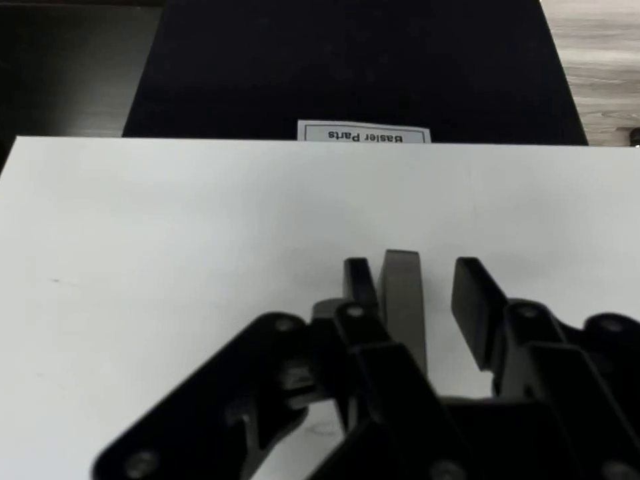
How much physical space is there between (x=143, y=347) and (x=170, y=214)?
6.1 centimetres

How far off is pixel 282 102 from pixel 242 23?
90mm

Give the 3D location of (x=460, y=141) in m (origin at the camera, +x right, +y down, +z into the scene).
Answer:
(0.098, -0.069, 0.339)

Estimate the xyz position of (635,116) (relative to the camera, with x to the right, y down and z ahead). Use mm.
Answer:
(1310, -514, 2016)

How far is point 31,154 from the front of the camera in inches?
9.32

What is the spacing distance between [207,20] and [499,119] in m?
0.238

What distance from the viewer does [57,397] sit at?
182mm

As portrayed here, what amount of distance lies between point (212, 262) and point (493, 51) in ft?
0.970

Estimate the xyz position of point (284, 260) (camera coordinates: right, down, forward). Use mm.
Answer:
(-15, 9, 211)

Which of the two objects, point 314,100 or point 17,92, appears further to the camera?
point 17,92

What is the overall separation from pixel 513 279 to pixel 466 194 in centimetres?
4.6

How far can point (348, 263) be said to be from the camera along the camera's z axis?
0.163 m

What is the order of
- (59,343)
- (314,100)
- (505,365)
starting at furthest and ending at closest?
(314,100) > (59,343) > (505,365)

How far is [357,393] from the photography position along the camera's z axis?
10.2 centimetres

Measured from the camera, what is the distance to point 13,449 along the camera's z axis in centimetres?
17.3

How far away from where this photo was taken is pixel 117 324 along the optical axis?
0.196 meters

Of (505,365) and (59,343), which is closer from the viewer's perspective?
(505,365)

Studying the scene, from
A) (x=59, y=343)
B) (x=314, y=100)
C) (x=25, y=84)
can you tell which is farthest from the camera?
(x=25, y=84)

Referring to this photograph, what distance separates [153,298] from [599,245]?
0.194m

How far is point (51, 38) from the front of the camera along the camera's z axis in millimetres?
595

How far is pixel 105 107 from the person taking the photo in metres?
0.686

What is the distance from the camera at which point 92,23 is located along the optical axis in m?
0.578
